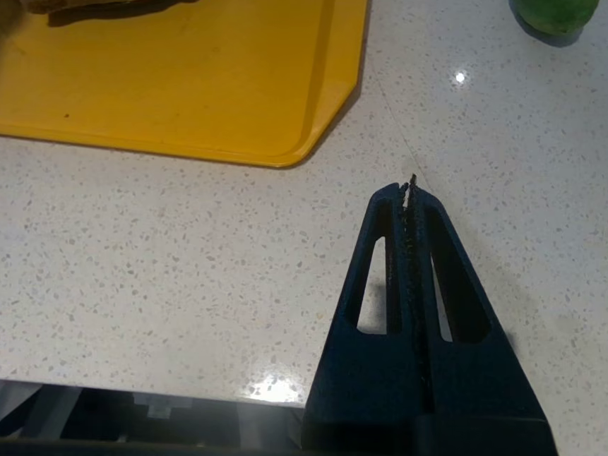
Work out how far point (500,159) is from the camera's viewpoint.
About 34.0 cm.
Say the depth of point (66,267).
It's about 34.1 cm away.
depth of point (147,252)
Around 34.0 cm.
Can you tell if point (528,212) is more than 59 cm away from the camera?
Nope.
